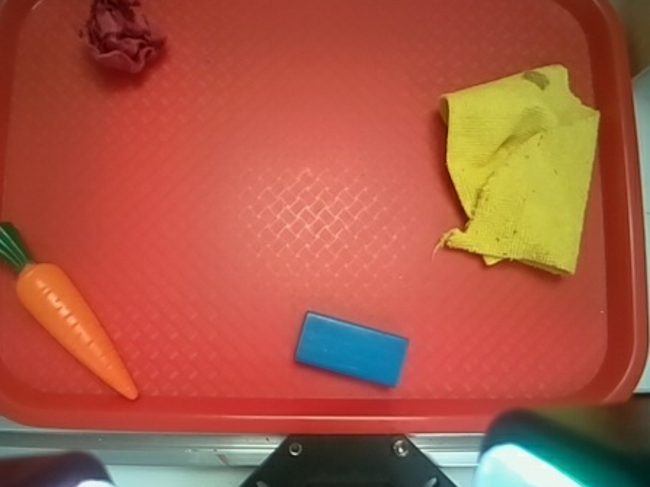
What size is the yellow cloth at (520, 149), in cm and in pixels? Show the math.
Actual span ≈ 11.2 cm
Endpoints: (517, 261), (523, 73)
Span in pixels = √((523 − 517)² + (261 − 73)²) = 188 px
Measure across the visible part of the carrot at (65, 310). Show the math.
Actual span ≈ 2.8 cm
Endpoints: (44, 329), (81, 296)
Span in pixels = √((81 − 44)² + (329 − 296)²) = 50 px
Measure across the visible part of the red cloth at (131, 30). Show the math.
Actual span ≈ 4.3 cm
Endpoints: (89, 19), (163, 40)
Span in pixels = √((163 − 89)² + (40 − 19)²) = 77 px
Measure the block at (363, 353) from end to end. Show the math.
Actual span ≈ 6.0 cm
Endpoints: (300, 336), (403, 364)
Span in pixels = √((403 − 300)² + (364 − 336)²) = 107 px
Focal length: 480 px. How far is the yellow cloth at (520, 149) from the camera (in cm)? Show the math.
Distance = focal length × actual span / span in pixels = 480 × 11.2 / 188 = 28.6 cm
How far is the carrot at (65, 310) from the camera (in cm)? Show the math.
Distance = focal length × actual span / span in pixels = 480 × 2.8 / 50 = 26.9 cm
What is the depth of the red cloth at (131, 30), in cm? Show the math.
Distance = focal length × actual span / span in pixels = 480 × 4.3 / 77 = 26.8 cm
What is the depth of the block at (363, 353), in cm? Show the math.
Distance = focal length × actual span / span in pixels = 480 × 6.0 / 107 = 26.9 cm
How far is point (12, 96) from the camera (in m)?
0.287
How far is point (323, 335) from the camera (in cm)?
27.0
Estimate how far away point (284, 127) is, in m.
0.289
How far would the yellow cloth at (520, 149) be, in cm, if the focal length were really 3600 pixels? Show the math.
Distance = focal length × actual span / span in pixels = 3600 × 11.2 / 188 = 214.5 cm
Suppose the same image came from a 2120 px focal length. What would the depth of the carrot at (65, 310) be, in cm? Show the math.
Distance = focal length × actual span / span in pixels = 2120 × 2.8 / 50 = 118.7 cm
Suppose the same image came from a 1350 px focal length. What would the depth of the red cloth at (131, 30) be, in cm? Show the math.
Distance = focal length × actual span / span in pixels = 1350 × 4.3 / 77 = 75.4 cm
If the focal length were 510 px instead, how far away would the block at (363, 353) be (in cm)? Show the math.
Distance = focal length × actual span / span in pixels = 510 × 6.0 / 107 = 28.6 cm
